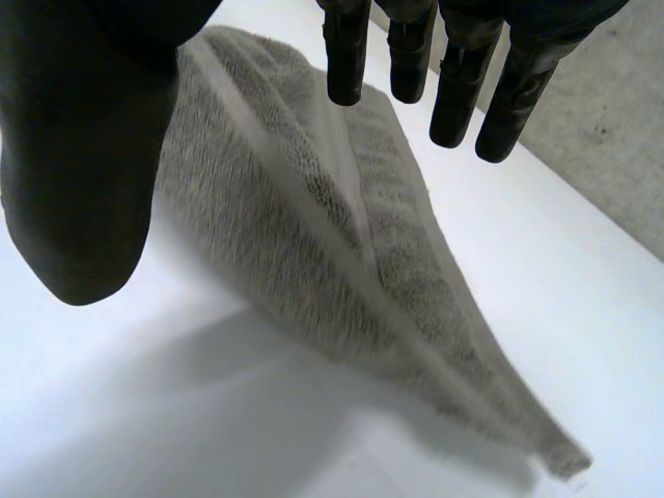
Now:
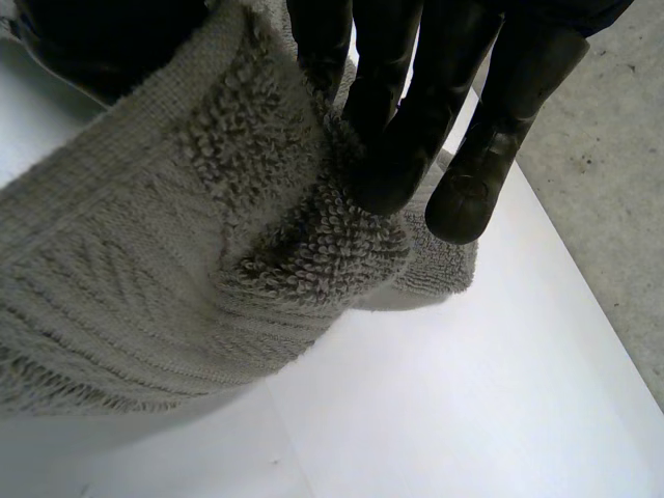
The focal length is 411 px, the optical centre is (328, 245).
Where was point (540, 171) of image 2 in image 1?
[558, 155]
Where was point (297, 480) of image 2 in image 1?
[377, 480]
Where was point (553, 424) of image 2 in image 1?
[645, 395]
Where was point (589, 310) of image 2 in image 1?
[658, 275]
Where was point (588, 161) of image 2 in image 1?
[603, 130]
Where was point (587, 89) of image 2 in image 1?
[577, 66]
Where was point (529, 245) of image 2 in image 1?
[568, 226]
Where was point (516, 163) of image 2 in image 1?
[531, 154]
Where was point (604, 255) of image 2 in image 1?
[654, 216]
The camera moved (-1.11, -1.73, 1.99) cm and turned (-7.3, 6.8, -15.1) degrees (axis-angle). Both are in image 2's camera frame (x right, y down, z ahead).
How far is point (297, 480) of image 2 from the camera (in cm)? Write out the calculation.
Match in image 1: (377, 480)
Lens distortion: small
Corrected for the turn = (377, 480) rotated by (7.3, -6.8, 15.1) degrees = (275, 414)
Parallax in y = 414 − 480 = -66 px
Pixels from centre = 414 − 245 = 169 px
Depth = (focal length × move down − pixels from centre × move ahead) / parallax = (411 × (-1.73) − 169 × 1.99) / (-66) = (-711.03 − 336.31) / (-66) = -1047.34 / (-66) = 15.9 cm
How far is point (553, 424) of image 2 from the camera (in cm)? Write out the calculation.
Match in image 1: (645, 395)
Lens distortion: small
Corrected for the turn = (645, 395) rotated by (7.3, -6.8, 15.1) degrees = (525, 392)
Parallax in y = 392 − 424 = -32 px
Pixels from centre = 392 − 245 = 147 px
Depth = (focal length × move down − pixels from centre × move ahead) / parallax = (411 × (-1.73) − 147 × 1.99) / (-32) = (-711.03 − 292.53) / (-32) = -1003.56 / (-32) = 31.4 cm
